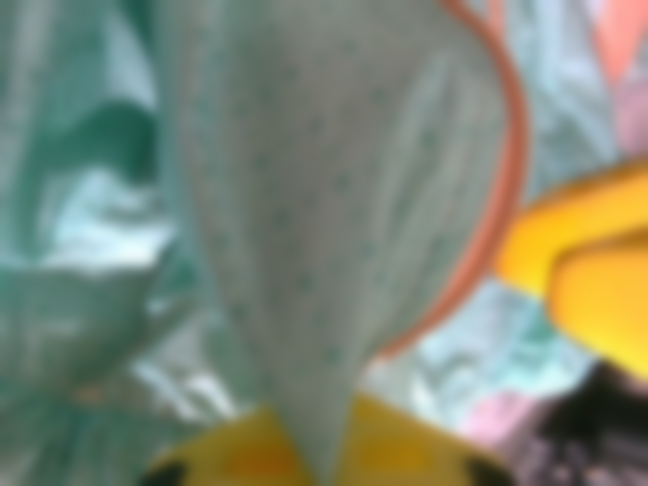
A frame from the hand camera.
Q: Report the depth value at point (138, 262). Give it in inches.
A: Approximately 4.6 in.
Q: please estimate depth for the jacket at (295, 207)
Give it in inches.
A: I'd estimate 2.9 in.
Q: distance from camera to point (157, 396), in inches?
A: Point (157, 396) sits about 4.8 in away.
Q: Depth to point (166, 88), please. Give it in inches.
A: About 3.4 in.
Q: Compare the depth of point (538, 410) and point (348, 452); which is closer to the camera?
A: I'd say point (348, 452).
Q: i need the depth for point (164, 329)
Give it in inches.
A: The depth is 4.8 in.
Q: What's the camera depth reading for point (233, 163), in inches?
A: I'd estimate 3.1 in.
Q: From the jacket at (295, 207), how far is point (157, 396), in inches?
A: My estimate is 3.2 in.
